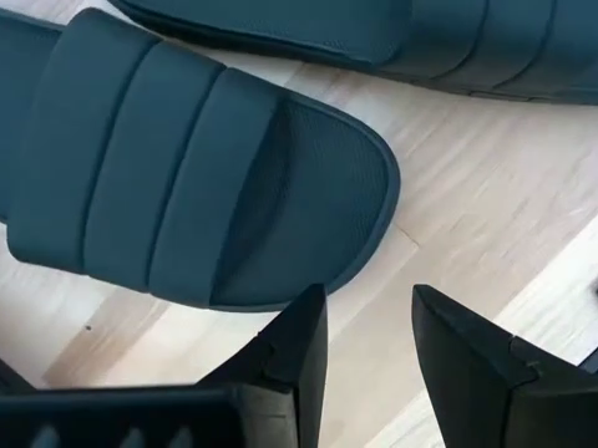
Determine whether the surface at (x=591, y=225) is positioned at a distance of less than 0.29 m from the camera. Yes.
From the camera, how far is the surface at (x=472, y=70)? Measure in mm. Depth: 130 mm.
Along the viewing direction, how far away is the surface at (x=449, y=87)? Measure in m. 0.154 m from the camera.
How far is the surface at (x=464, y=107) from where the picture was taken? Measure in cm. Its depth is about 17.0 cm.
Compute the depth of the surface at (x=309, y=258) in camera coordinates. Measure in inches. Maybe 6.4 in.
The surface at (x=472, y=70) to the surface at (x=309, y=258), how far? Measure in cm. I get 9.0 cm.
